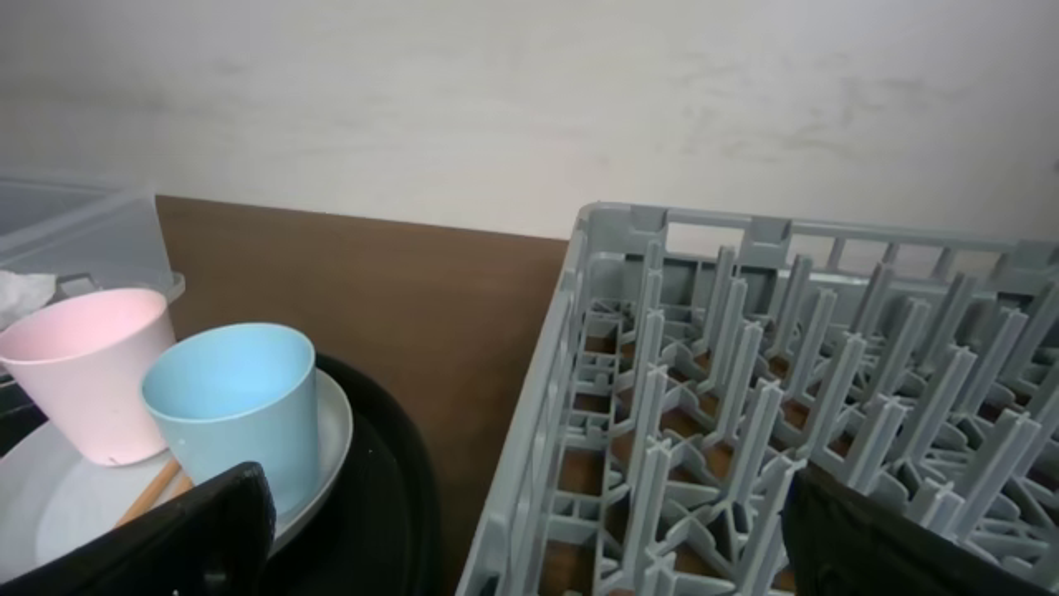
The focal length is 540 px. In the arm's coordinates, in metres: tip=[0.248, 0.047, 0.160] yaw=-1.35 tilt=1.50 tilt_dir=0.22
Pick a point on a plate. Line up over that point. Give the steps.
Plate: at (68, 497)
Where the gripper would land: below the picture
Error right in the picture ~ -0.249 m
Error up in the picture ~ 0.137 m
Picture right, in the arm's axes = (cos(yaw), sin(yaw)) = (cos(-1.35), sin(-1.35)) = (0.219, -0.976)
Picture up, in the arm's axes = (-sin(yaw), cos(yaw)) = (0.976, 0.219)
Move = error right * picture right + error up * picture up = -0.249 * (0.219, -0.976) + 0.137 * (0.976, 0.219) = (0.079, 0.273) m
New position = tip + move = (0.248, 0.047) + (0.079, 0.273) = (0.327, 0.320) m
Distance to move = sqrt(0.079**2 + 0.273**2) = 0.284 m
Lined up before moving (within 0.02 m)? 0.284 >= 0.02, so no
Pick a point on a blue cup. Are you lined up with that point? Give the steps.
Blue cup: at (229, 383)
Where the gripper would land: below the picture
Error right in the picture ~ -0.159 m
Error up in the picture ~ 0.165 m
Picture right, in the arm's axes = (cos(yaw), sin(yaw)) = (cos(-1.35), sin(-1.35)) = (0.219, -0.976)
Picture up, in the arm's axes = (-sin(yaw), cos(yaw)) = (0.976, 0.219)
Move = error right * picture right + error up * picture up = -0.159 * (0.219, -0.976) + 0.165 * (0.976, 0.219) = (0.126, 0.191) m
New position = tip + move = (0.248, 0.047) + (0.126, 0.191) = (0.374, 0.238) m
Distance to move = sqrt(0.126**2 + 0.191**2) = 0.229 m
Lined up (within 0.02 m)? 0.229 >= 0.02, so no
